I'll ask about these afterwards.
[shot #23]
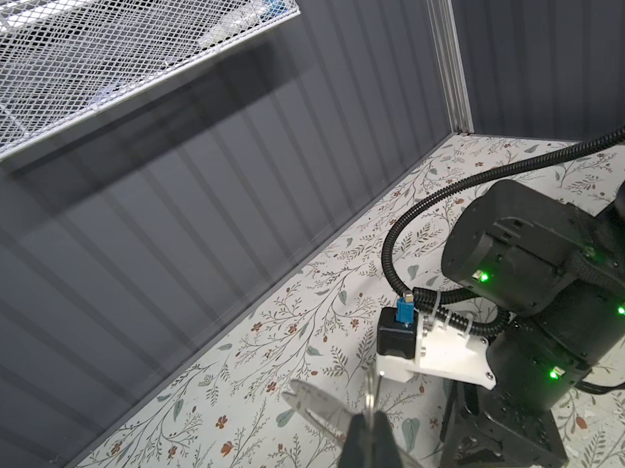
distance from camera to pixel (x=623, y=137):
17.6 cm
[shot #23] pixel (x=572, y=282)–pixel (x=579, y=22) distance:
56.3 cm
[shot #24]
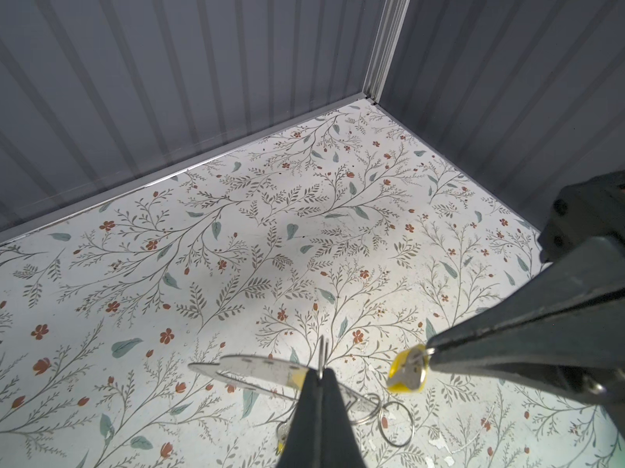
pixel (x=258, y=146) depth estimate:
53.3 cm
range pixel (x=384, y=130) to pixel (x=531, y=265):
38.7 cm
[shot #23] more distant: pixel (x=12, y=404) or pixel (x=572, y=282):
Pixel (x=12, y=404)
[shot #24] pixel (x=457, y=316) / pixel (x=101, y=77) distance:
58.7 cm
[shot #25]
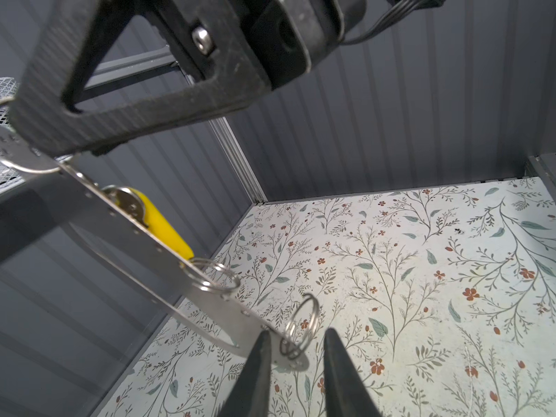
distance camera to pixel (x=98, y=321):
48.9 cm
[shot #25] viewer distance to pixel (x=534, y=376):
22.4 cm
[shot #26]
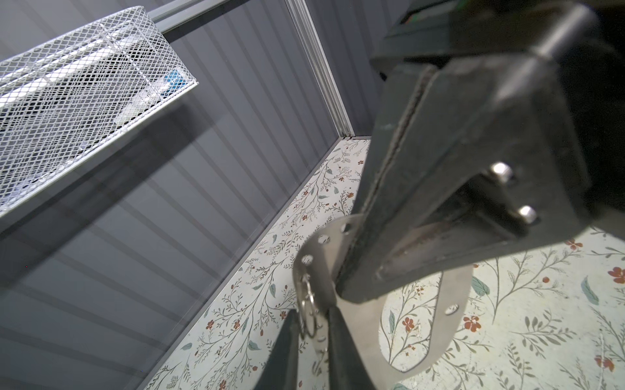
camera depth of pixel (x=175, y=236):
48.0 cm
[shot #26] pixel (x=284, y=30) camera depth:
59.2 cm
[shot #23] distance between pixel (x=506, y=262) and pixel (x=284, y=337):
39.9 cm
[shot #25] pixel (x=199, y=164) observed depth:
69.6 cm
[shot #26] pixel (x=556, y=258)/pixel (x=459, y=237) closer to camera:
Pixel (x=459, y=237)
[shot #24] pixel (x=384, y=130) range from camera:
61.2 cm
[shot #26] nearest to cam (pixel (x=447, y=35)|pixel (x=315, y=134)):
Pixel (x=447, y=35)
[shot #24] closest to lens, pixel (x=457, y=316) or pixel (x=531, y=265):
Pixel (x=457, y=316)
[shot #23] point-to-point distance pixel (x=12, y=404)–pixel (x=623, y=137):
74.5 cm
